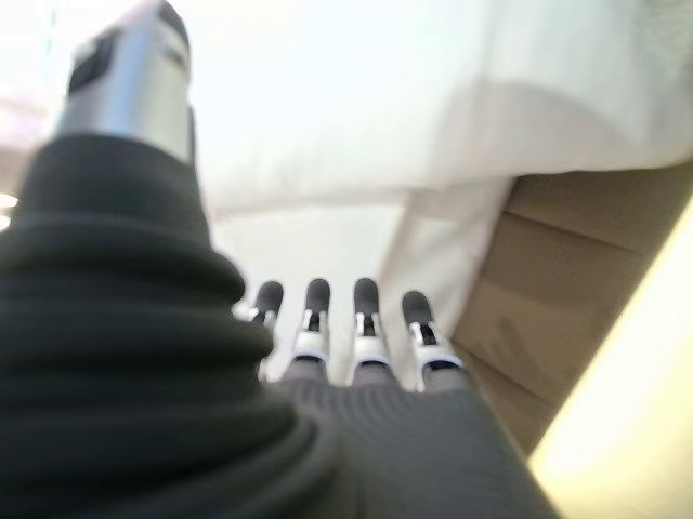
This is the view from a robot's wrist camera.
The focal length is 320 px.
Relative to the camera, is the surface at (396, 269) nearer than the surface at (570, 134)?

No.

